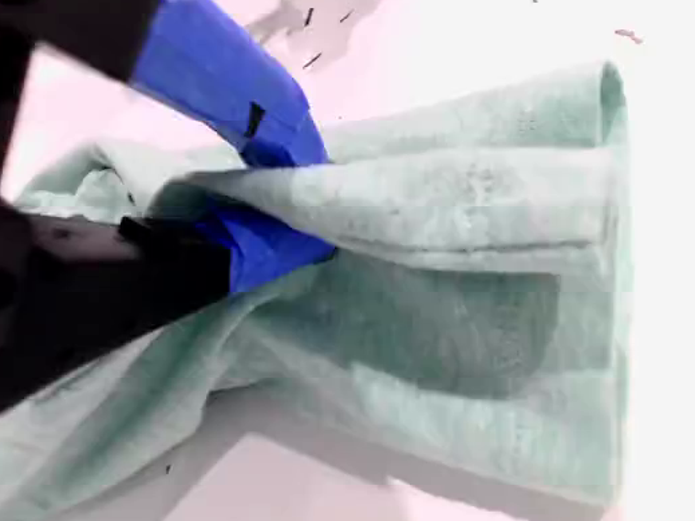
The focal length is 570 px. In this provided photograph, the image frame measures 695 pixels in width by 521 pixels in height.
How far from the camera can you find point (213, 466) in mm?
164

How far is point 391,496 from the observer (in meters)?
0.138

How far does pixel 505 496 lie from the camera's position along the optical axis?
126 millimetres

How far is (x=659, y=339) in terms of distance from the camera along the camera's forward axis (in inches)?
5.08

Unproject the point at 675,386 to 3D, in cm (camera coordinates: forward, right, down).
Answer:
(12.2, 7.0, 3.0)

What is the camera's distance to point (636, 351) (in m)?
0.130

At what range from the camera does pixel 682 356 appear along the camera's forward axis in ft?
0.410

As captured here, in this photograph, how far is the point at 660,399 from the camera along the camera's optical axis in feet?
0.401

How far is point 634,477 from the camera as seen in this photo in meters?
0.117

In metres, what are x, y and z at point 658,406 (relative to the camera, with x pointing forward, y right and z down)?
(0.122, 0.066, 0.034)

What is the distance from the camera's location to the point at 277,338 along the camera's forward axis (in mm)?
151

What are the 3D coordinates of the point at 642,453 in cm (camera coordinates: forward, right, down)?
(11.8, 6.0, 4.3)
